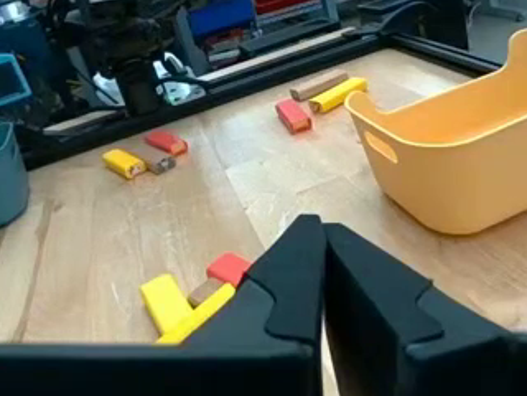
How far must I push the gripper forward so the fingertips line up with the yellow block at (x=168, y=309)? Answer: Projected onto the approach axis, the distance from the fingertips to the yellow block at (x=168, y=309) comes to 0.195 m.
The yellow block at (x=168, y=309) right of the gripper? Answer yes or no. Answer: no
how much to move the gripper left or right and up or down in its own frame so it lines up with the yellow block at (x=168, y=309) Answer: The sideways and vertical offset from the gripper's axis to the yellow block at (x=168, y=309) is 0.079 m to the left and 0.171 m down.
